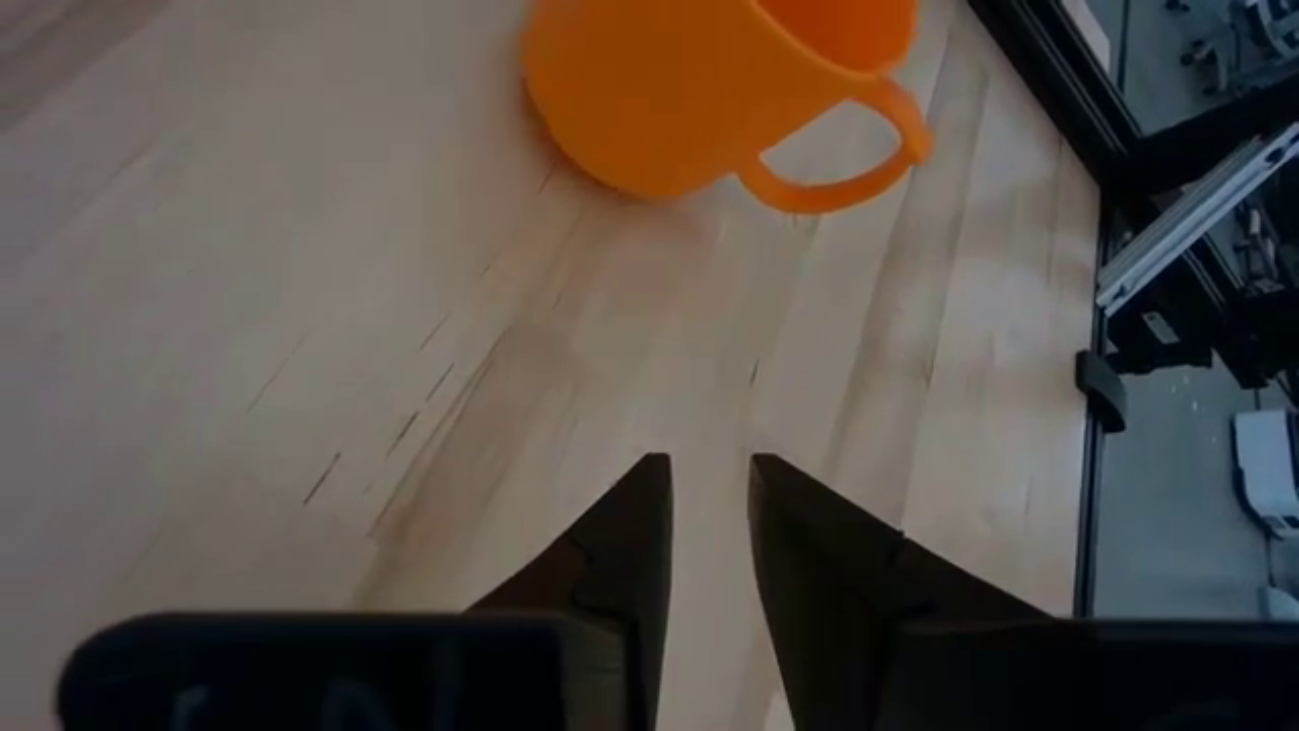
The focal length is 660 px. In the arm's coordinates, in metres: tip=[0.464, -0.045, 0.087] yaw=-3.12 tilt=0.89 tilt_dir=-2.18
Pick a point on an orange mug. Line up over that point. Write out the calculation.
Orange mug: pixel (674, 82)
Where the gripper would land: (496, 528)
Offset right in the image ≈ 0.012 m
Offset up in the image ≈ 0.109 m
Image right, in the arm's axes = (cos(yaw), sin(yaw)) = (cos(-3.12), sin(-3.12)) = (-1.000, -0.022)
Image up, in the arm's axes = (-sin(yaw), cos(yaw)) = (0.022, -1.000)
Move = offset right * image right + offset up * image up = 0.012 * (-1.000, -0.022) + 0.109 * (0.022, -1.000) = (-0.010, -0.109) m
Target = tip + move = (0.464, -0.045) + (-0.010, -0.109) = (0.454, -0.154) m
Distance to move = sqrt((-0.010)^2 + (-0.109)^2) = 0.109 m
Lined up already (within 0.02 m)? 0.109 >= 0.02, so no
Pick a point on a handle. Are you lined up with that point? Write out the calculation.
Handle: pixel (796, 200)
Where the gripper would land: (496, 528)
Offset right in the image ≈ 0.085 m
Offset up in the image ≈ 0.114 m
Image right, in the arm's axes = (cos(yaw), sin(yaw)) = (cos(-3.12), sin(-3.12)) = (-1.000, -0.022)
Image up, in the arm's axes = (-sin(yaw), cos(yaw)) = (0.022, -1.000)
Move = offset right * image right + offset up * image up = 0.085 * (-1.000, -0.022) + 0.114 * (0.022, -1.000) = (-0.082, -0.116) m
Target = tip + move = (0.464, -0.045) + (-0.082, -0.116) = (0.382, -0.161) m
Distance to move = sqrt((-0.082)^2 + (-0.116)^2) = 0.142 m
Lined up (within 0.02 m)? 0.142 >= 0.02, so no
